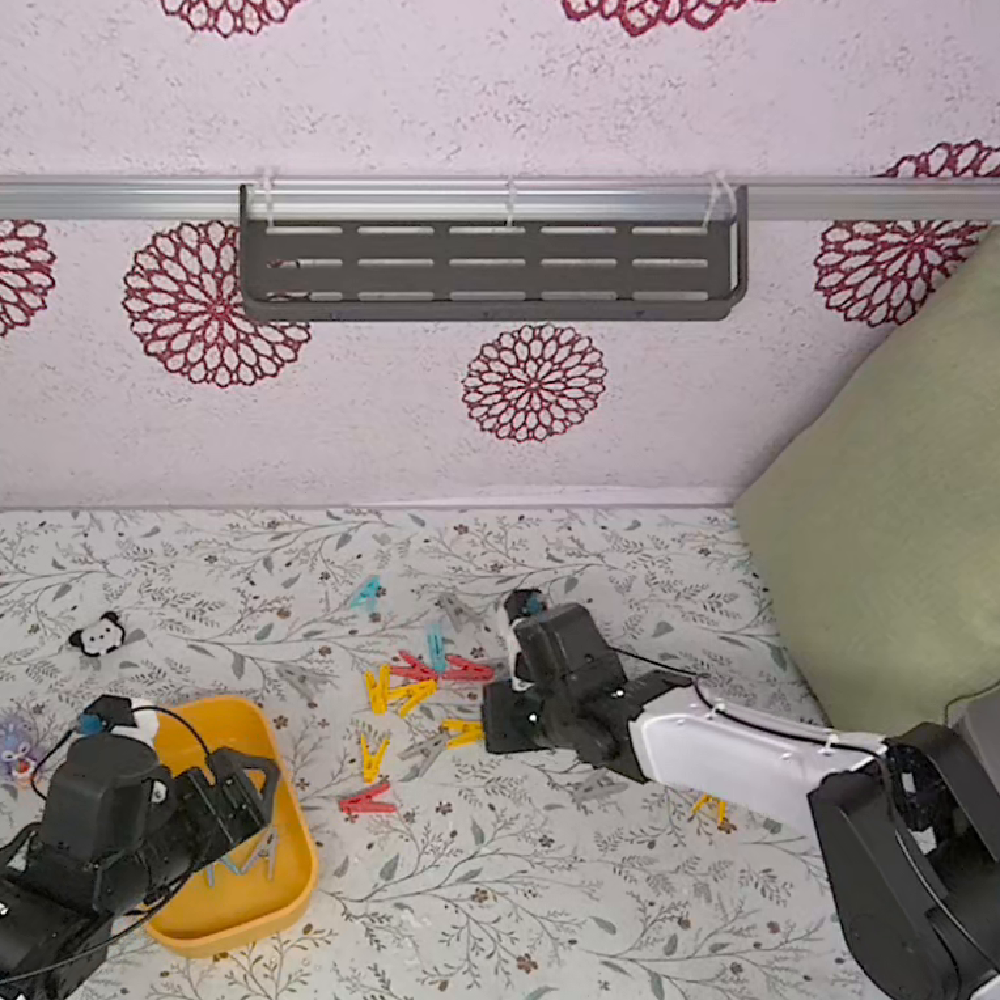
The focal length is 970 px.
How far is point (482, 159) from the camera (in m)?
0.940
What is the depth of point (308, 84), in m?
0.884
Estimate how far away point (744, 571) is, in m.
1.189
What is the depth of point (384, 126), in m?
0.915
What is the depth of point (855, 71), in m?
0.883
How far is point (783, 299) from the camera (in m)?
1.070
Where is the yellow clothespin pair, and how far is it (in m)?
(384, 694), 1.051 m
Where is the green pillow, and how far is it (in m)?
(991, 488), 0.865 m
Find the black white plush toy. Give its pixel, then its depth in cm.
(97, 639), 108.9 cm
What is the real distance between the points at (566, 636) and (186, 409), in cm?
60.8
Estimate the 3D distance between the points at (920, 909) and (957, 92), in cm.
79.4
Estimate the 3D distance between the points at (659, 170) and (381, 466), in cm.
46.4
